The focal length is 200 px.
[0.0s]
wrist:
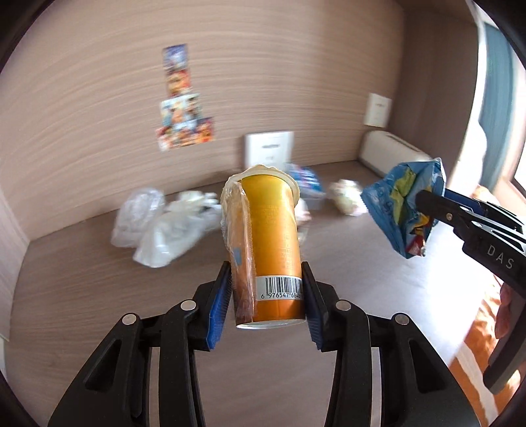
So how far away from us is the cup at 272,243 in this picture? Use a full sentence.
The distance between the lens and the cup at 272,243 is 10.2 cm.
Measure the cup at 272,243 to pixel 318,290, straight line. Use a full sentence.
The direct distance between the cup at 272,243 and pixel 318,290 works out to 3.3 cm.
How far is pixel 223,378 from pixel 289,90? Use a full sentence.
The segment joining pixel 223,378 and pixel 289,90 has a length of 40.6 cm.
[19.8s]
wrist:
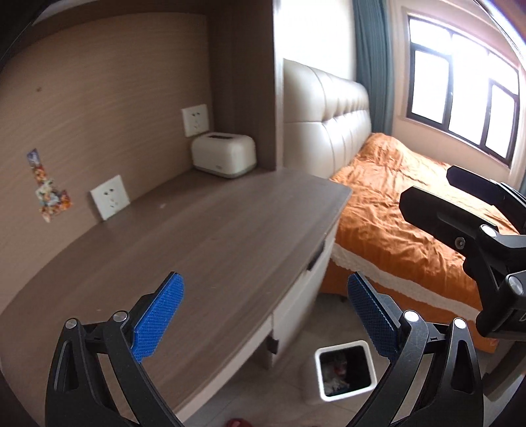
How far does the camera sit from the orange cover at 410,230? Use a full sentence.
The orange cover at 410,230 has a depth from the camera of 72.3 cm.
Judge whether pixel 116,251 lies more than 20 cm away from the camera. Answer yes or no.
Yes
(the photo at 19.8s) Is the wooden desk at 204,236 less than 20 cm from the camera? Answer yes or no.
No
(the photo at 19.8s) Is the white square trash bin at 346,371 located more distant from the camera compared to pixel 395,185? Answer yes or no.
No
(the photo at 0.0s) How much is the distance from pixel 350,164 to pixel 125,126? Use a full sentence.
The vector from pixel 350,164 to pixel 125,126 has a length of 47.9 cm.
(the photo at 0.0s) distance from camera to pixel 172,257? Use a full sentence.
Relative to the camera, pixel 172,257 sits at a depth of 22.4 cm.
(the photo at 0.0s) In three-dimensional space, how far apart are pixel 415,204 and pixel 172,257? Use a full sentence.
Pixel 415,204 and pixel 172,257 sit about 25.7 cm from each other.
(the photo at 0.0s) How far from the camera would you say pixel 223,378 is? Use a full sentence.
In camera coordinates, pixel 223,378 has a depth of 13.5 cm.
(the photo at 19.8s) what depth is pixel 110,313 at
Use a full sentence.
Looking through the camera, pixel 110,313 is about 20.7 cm away.
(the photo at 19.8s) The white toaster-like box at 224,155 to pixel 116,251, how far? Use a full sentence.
The estimated distance from pixel 116,251 to the white toaster-like box at 224,155 is 32.6 cm.
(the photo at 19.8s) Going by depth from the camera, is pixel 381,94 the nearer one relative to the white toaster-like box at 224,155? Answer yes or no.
No
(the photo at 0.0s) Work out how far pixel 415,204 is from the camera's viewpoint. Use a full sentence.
In camera coordinates, pixel 415,204 has a depth of 13.0 cm.
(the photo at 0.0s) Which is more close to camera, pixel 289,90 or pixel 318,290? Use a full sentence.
Between pixel 289,90 and pixel 318,290, the one more in the foreground is pixel 318,290.
